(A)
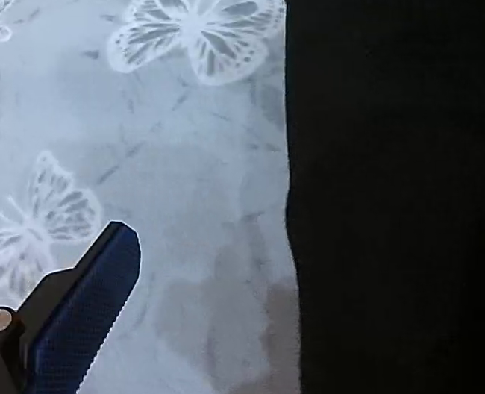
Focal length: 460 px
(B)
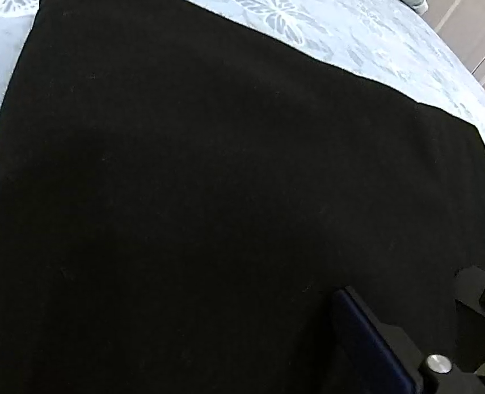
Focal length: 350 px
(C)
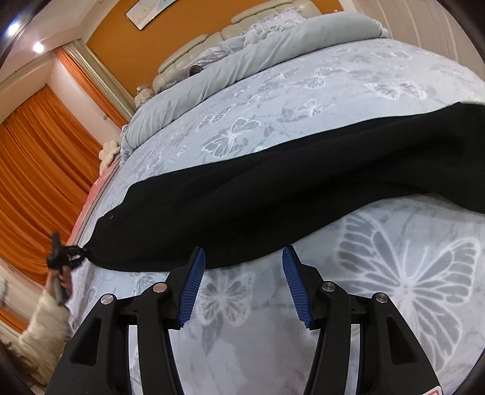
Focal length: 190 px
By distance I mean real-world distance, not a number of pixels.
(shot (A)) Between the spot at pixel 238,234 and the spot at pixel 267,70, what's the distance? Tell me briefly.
Just about 9.4 centimetres.

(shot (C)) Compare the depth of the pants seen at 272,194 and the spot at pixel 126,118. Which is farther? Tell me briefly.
Farther: the spot at pixel 126,118

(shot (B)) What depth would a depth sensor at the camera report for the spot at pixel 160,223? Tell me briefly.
About 10.1 centimetres.

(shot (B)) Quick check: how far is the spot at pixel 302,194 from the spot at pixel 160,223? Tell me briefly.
About 5.9 centimetres, straight-line.

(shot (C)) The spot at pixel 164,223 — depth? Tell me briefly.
The spot at pixel 164,223 sits about 27.4 centimetres away.

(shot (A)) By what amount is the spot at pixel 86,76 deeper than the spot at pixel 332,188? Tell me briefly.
by 8.6 centimetres

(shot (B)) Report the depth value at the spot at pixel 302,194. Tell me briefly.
13.4 centimetres, roughly.

